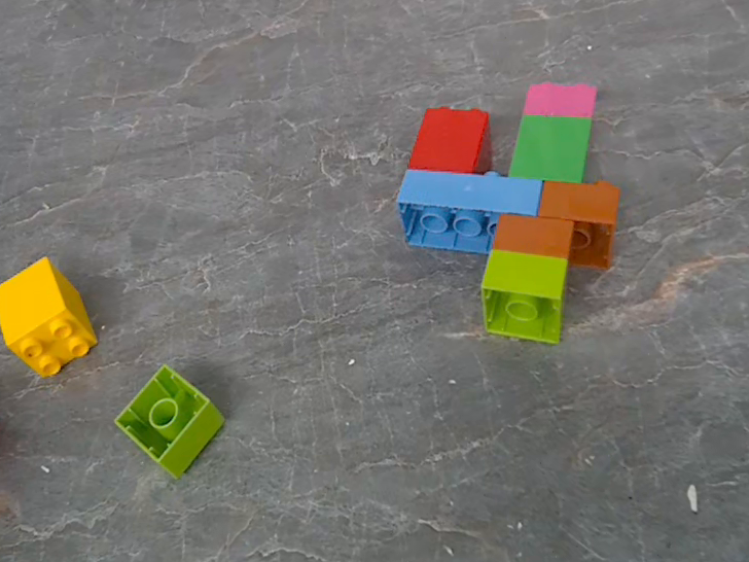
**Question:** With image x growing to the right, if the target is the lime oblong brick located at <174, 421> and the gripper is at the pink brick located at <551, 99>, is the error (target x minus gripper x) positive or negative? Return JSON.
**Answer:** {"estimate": "negative"}

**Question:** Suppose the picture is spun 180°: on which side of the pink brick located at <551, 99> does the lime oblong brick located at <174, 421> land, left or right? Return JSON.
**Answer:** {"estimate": "right"}

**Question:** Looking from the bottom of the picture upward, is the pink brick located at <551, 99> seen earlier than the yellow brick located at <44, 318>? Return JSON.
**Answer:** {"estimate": "no"}

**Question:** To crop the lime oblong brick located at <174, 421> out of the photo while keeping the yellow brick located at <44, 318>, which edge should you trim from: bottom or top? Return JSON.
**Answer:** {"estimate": "bottom"}

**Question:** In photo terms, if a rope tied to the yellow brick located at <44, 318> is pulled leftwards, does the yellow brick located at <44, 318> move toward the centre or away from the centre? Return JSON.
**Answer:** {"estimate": "away from the centre"}

